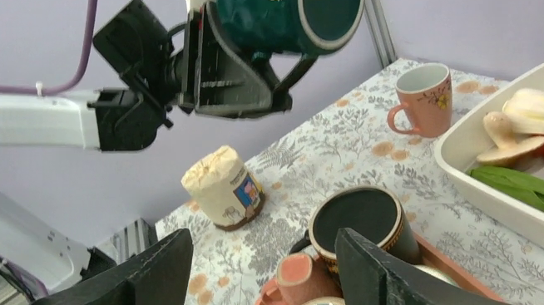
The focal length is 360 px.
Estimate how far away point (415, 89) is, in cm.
59.3
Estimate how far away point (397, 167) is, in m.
0.597
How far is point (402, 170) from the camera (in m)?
0.585
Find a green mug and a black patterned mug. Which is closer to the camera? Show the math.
Green mug: at (278, 20), depth ≈ 25.0 cm
Black patterned mug: at (363, 208), depth ≈ 38.8 cm
Comparison: 25.0 < 38.8
Answer: green mug
